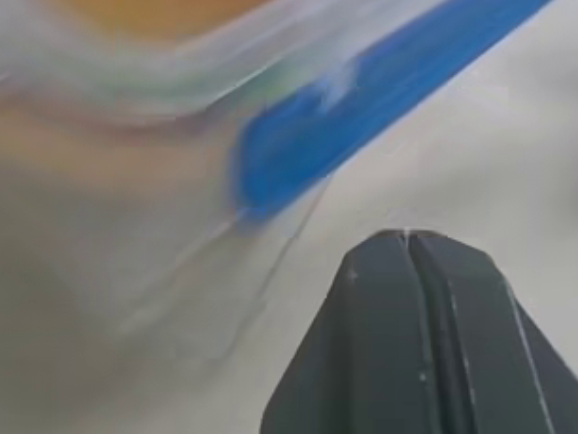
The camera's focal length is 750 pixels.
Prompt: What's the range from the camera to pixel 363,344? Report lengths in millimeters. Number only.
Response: 67

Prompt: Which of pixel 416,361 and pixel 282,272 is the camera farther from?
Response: pixel 282,272

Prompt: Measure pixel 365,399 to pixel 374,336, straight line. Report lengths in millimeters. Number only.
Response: 7

